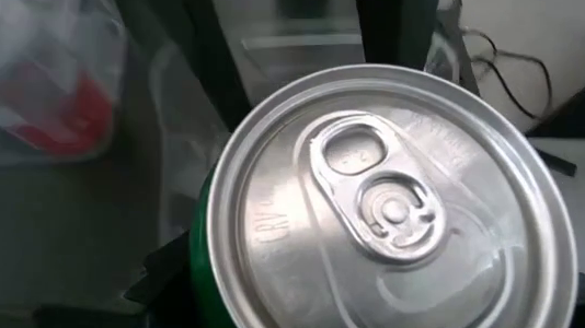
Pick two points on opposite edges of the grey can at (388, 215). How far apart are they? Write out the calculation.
True size ~ 6.0 cm
Opposite edges: (206, 215), (568, 216)
Apparent size = sqrt((568 - 206)**2 + (216 - 215)**2) = 362 px
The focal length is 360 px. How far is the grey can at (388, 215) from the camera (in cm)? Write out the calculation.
Depth = focal length * true size / apparent size = 360 * 6.0 / 362 = 6.0 cm
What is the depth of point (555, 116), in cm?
104.6
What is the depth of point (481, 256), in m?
0.06
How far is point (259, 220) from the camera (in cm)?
6.2
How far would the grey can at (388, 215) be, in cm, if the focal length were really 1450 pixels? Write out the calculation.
Depth = focal length * true size / apparent size = 1450 * 6.0 / 362 = 24.0 cm
